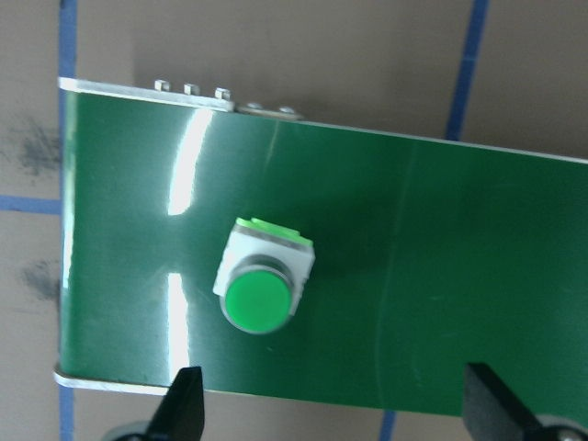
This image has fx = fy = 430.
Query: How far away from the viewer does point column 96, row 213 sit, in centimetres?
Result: 20.9
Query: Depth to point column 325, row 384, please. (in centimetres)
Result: 23.5
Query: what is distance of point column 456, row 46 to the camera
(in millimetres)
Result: 260
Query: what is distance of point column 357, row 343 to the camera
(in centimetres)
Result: 23.0
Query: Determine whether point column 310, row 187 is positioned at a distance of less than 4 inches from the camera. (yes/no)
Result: no
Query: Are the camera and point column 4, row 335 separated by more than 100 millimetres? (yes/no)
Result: yes
